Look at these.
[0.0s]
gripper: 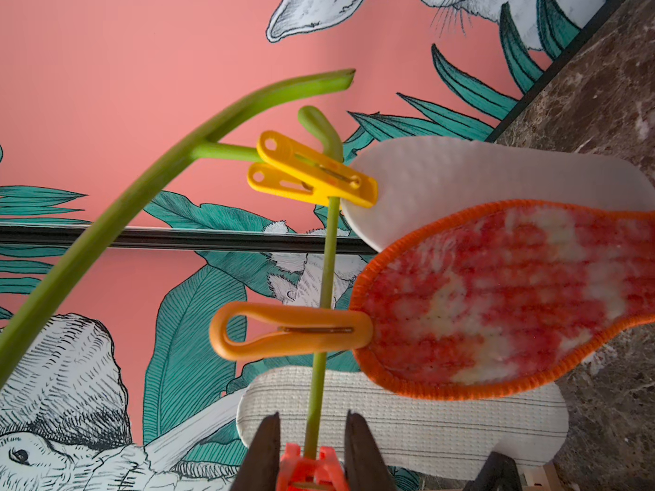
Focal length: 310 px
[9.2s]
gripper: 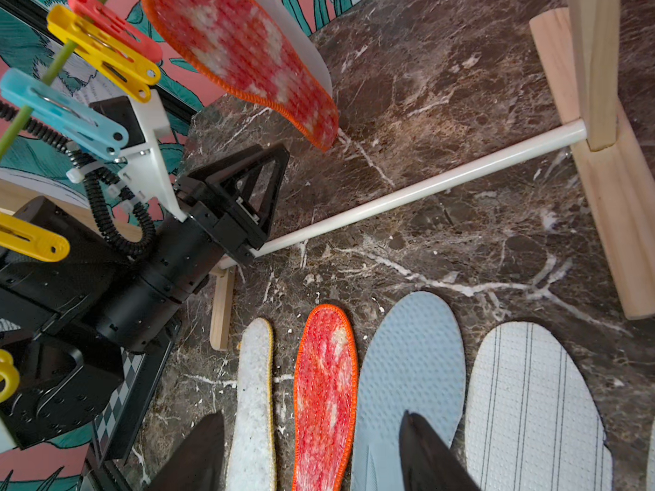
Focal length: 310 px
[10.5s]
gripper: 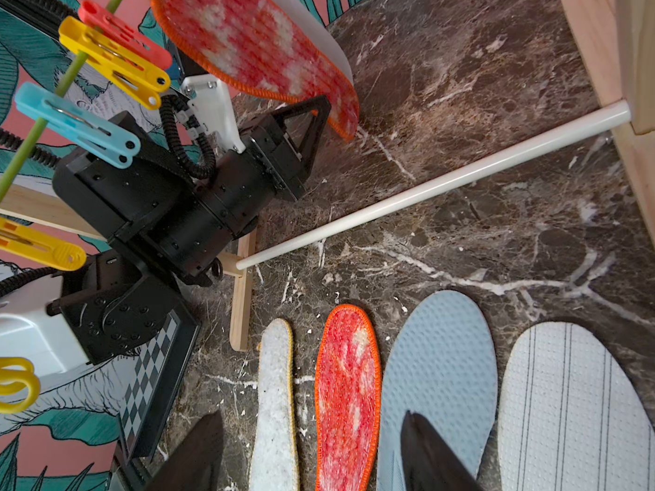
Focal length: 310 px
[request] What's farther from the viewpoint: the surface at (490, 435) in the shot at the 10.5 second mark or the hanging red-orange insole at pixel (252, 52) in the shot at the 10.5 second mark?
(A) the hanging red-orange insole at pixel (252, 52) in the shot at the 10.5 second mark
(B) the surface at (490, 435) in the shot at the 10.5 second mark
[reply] A
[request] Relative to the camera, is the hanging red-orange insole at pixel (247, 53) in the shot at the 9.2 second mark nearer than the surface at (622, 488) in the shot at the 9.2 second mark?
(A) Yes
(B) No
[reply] B
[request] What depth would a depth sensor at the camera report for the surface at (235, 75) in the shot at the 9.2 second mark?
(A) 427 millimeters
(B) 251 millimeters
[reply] B
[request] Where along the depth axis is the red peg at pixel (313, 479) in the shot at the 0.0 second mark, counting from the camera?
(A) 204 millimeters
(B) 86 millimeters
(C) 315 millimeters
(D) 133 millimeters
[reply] B
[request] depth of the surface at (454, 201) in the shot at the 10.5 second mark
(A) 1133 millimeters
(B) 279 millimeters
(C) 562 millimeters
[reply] B
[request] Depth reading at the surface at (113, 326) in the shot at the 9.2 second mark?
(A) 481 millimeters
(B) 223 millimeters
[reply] B
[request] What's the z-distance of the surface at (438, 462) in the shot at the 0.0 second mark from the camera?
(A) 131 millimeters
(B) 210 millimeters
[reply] B
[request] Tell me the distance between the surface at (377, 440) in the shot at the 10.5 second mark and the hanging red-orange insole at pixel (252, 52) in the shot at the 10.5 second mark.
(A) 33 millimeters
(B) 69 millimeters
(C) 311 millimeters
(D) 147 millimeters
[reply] C
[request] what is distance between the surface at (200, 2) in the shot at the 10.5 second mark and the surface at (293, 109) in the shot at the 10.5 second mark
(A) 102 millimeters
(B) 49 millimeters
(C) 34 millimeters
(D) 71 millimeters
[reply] A
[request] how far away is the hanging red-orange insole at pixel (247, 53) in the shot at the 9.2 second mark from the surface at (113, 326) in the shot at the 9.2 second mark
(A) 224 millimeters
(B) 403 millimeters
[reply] A
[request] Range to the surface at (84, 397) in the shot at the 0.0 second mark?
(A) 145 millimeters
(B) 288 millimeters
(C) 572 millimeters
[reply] C
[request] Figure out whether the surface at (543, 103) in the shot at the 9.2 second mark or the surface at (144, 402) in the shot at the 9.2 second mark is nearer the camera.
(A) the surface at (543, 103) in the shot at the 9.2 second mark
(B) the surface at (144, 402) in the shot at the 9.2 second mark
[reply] A
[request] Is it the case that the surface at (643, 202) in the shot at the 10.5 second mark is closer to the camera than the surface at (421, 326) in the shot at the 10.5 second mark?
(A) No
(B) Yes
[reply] B
